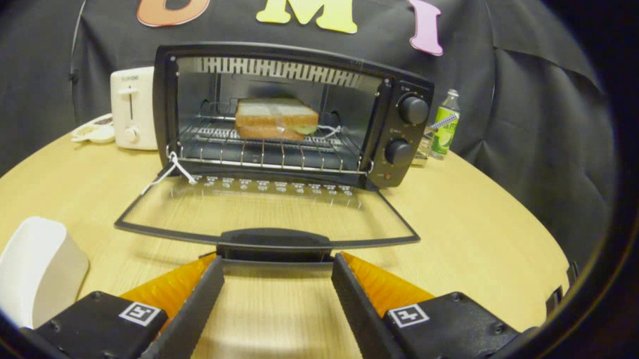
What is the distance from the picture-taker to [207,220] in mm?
214

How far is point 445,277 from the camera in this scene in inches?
7.53

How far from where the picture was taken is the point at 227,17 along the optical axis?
526 mm

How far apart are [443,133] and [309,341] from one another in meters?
0.595

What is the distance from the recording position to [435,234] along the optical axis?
26.5 centimetres

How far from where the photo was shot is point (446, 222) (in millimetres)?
297

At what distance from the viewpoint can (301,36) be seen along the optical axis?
62.2cm

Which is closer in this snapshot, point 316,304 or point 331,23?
point 316,304

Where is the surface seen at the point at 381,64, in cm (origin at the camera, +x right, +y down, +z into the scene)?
(7.5, -14.5, 22.3)

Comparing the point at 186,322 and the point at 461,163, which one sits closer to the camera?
the point at 186,322

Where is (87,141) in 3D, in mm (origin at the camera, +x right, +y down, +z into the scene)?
(-482, -94, 290)

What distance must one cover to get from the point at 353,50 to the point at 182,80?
0.665 m

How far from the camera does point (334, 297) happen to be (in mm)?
158

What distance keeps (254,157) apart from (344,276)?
0.194 meters

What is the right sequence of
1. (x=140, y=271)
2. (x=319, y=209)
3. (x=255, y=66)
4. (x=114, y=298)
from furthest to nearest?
(x=319, y=209)
(x=255, y=66)
(x=140, y=271)
(x=114, y=298)

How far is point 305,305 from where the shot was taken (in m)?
0.145

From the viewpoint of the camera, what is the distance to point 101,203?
17.9cm

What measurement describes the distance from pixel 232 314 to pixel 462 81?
3.756 ft

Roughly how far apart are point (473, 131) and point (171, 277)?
1.204m

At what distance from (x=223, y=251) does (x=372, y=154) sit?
0.732 feet

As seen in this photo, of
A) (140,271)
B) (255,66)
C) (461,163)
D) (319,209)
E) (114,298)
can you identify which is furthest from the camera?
(461,163)

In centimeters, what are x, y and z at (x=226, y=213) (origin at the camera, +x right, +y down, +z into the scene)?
(-9.9, 4.3, 23.0)

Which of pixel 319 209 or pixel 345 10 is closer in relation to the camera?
pixel 319 209
